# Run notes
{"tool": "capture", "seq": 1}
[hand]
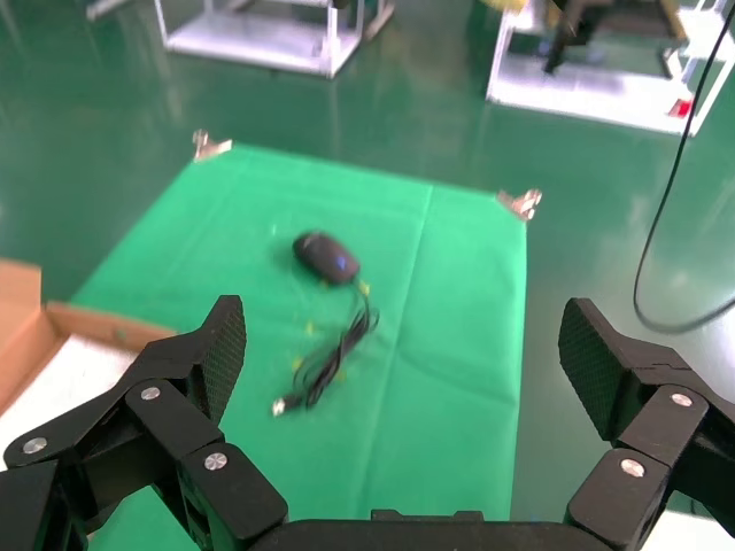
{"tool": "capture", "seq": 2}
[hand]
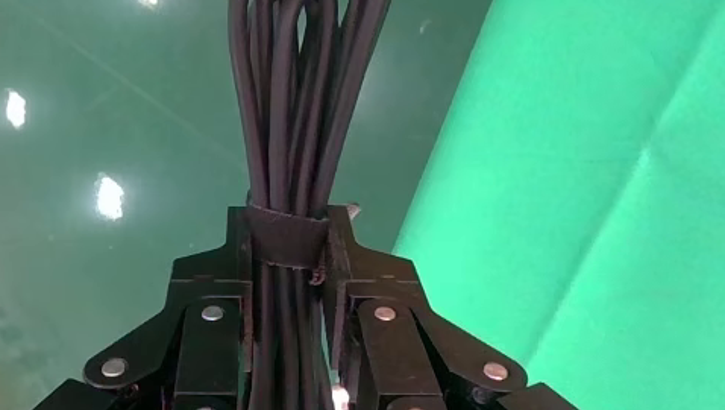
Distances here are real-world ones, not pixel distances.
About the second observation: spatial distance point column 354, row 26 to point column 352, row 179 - 35.8 centimetres
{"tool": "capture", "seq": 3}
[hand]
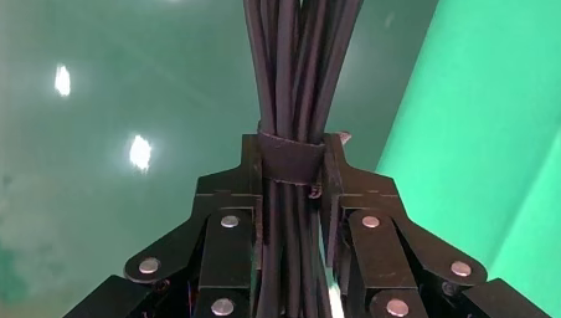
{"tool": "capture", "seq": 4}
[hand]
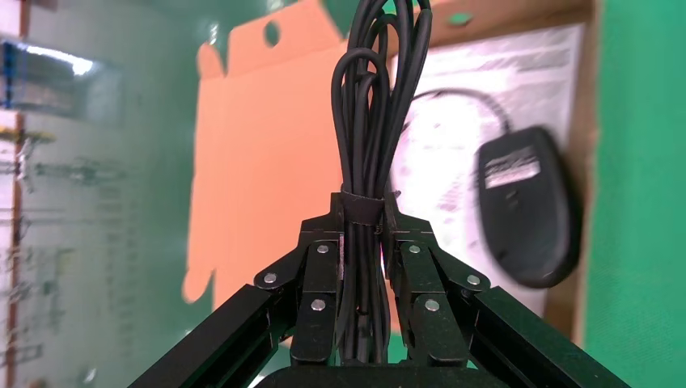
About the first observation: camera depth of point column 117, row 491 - 10.3 centimetres
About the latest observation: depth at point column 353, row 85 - 14.8 centimetres
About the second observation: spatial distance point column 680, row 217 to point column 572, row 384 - 12.4 centimetres
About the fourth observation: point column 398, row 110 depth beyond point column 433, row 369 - 7.2 centimetres
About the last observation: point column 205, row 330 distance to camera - 8.8 centimetres
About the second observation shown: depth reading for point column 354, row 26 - 14.6 centimetres
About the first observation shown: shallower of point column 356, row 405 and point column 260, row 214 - Point column 356, row 405
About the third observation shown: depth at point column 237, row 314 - 9.4 centimetres
